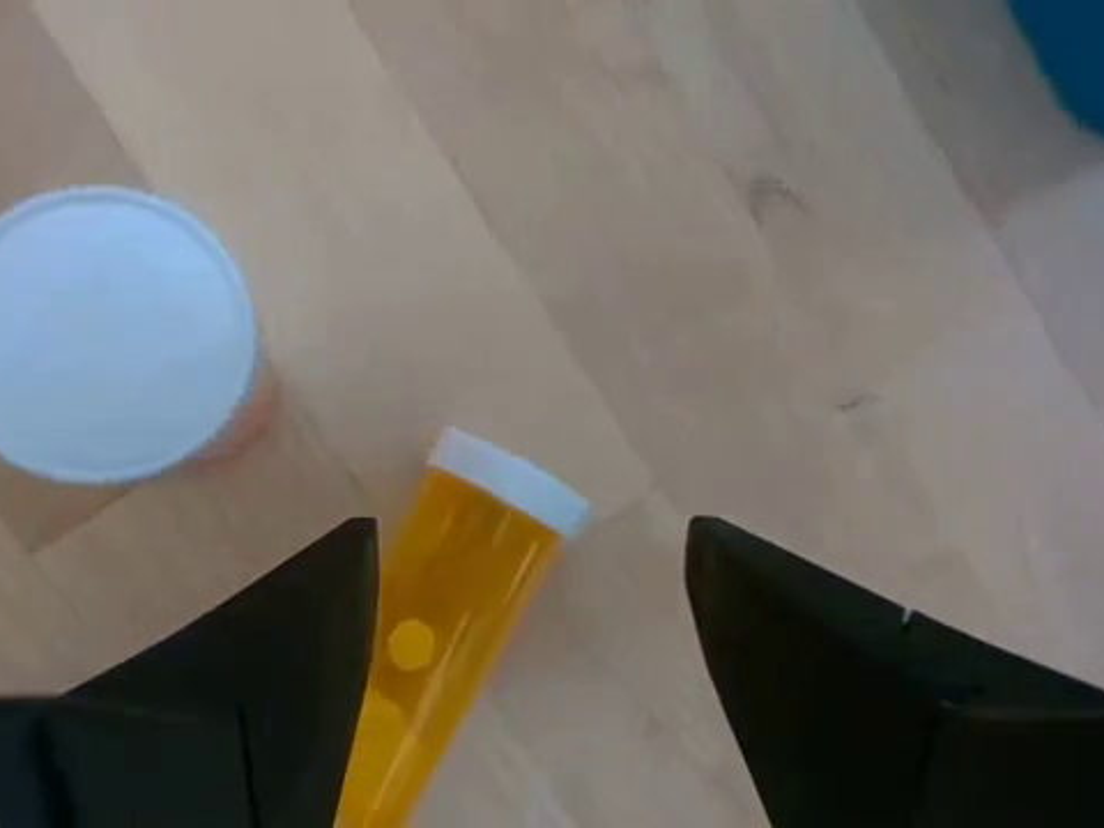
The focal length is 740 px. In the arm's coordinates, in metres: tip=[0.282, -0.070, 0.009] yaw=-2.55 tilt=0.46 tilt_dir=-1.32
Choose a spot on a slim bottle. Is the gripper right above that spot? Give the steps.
Slim bottle: at (454, 603)
Where the gripper would land: (516, 539)
Error right in the picture ≈ -0.009 m
Error up in the picture ≈ -0.011 m
Picture right, in the arm's axes = (cos(yaw), sin(yaw)) = (cos(-2.55), sin(-2.55)) = (-0.830, -0.558)
Picture up, in the arm's axes = (-sin(yaw), cos(yaw)) = (0.558, -0.830)
Move = error right × picture right + error up × picture up = -0.009 × (-0.830, -0.558) + (-0.011) × (0.558, -0.830) = (0.001, 0.014) m
Goal = tip + move = (0.282, -0.070) + (0.001, 0.014) = (0.283, -0.056) m
Distance to move = √(0.001² + 0.014²) = 0.014 m
Lined up (within 0.02 m)? 0.014 < 0.02, so yes
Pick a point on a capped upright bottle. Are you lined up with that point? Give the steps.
Capped upright bottle: at (97, 330)
Where the gripper would land: (516, 539)
Error right in the picture ≈ -0.048 m
Error up in the picture ≈ 0.022 m
Picture right, in the arm's axes = (cos(yaw), sin(yaw)) = (cos(-2.55), sin(-2.55)) = (-0.830, -0.558)
Picture up, in the arm's axes = (-sin(yaw), cos(yaw)) = (0.558, -0.830)
Move = error right × picture right + error up × picture up = -0.048 × (-0.830, -0.558) + 0.022 × (0.558, -0.830) = (0.052, 0.009) m
Goal = tip + move = (0.282, -0.070) + (0.052, 0.009) = (0.334, -0.061) m
Distance to move = √(0.052² + 0.009²) = 0.053 m
Lined up (within 0.02 m)? 0.053 ≥ 0.02, so no
